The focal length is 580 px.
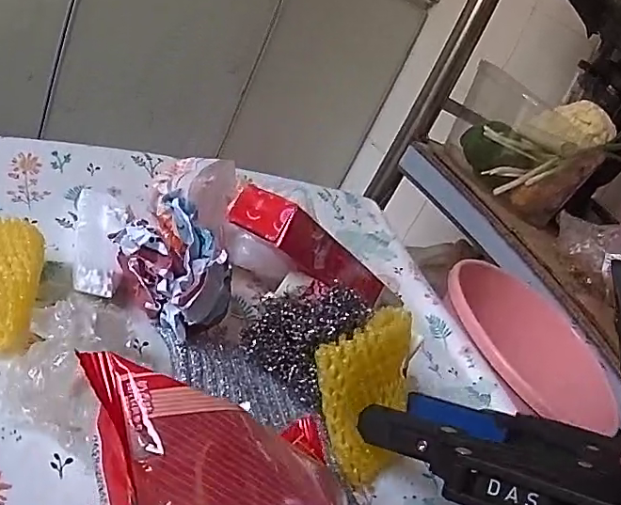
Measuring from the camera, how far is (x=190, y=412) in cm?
13.8

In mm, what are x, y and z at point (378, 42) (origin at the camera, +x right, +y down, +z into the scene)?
(180, -482, 1281)

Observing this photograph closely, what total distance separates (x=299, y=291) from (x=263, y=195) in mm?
56

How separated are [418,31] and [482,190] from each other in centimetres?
71.9

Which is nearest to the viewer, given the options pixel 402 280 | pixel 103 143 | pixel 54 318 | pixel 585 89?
pixel 54 318

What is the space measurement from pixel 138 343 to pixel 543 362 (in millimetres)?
503

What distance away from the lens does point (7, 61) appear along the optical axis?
2.897 ft

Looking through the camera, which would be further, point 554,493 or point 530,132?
point 530,132

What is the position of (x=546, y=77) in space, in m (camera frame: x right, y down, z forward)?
(0.491, -0.366, 1.076)

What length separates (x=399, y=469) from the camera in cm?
29.8

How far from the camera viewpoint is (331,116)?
1349 millimetres

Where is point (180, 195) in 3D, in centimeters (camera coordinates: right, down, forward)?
(-6.6, -3.1, 29.8)

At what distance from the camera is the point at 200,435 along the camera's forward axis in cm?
13.7

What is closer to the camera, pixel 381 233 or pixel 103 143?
pixel 381 233

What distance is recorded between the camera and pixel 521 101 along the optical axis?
0.72 m

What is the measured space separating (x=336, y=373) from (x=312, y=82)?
1105 millimetres

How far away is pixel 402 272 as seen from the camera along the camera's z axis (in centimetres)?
48.6

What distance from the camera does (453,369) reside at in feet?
1.36

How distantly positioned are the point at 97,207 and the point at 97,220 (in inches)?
0.49

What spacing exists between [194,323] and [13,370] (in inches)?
3.40

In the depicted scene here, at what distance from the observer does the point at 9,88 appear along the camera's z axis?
917mm

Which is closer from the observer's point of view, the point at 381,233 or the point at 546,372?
the point at 381,233

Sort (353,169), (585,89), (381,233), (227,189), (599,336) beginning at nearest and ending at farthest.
(227,189) → (381,233) → (599,336) → (585,89) → (353,169)
